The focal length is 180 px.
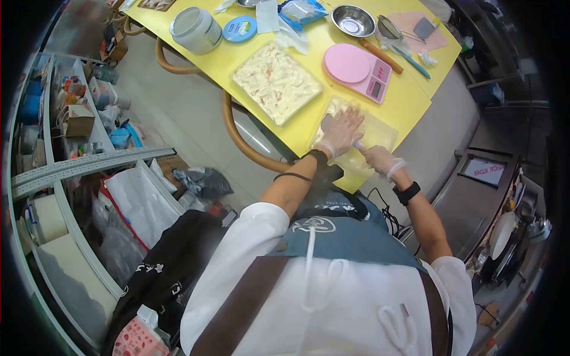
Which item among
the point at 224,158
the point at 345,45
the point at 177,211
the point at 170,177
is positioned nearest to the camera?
the point at 345,45

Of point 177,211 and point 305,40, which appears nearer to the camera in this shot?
point 305,40

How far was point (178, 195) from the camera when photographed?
3.656 ft

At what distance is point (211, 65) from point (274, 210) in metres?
0.54

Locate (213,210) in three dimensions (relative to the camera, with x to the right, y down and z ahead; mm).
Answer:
(-515, 248, 1309)

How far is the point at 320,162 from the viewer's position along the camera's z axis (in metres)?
0.42

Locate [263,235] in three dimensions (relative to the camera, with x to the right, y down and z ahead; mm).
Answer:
(-23, 74, 225)

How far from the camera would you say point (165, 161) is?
1.21 m

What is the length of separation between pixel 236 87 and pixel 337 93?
12.11 inches

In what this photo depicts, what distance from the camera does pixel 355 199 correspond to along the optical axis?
41.5 cm

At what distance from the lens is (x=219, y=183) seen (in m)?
1.30

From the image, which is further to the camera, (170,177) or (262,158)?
(170,177)

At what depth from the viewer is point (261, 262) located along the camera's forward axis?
0.577 ft

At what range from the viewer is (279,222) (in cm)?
26.1

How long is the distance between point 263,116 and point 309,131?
0.14 m

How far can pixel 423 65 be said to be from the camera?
426 millimetres

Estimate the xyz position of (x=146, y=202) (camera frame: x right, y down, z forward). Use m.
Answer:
(-0.777, 0.143, 0.843)

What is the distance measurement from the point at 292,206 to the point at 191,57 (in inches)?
24.54

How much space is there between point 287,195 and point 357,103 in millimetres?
349

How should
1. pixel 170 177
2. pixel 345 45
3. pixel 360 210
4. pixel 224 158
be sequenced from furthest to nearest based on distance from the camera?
1. pixel 224 158
2. pixel 170 177
3. pixel 345 45
4. pixel 360 210

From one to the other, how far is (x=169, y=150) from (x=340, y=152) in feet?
4.69

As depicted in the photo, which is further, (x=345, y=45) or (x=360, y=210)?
(x=345, y=45)

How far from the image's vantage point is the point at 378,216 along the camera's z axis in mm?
394
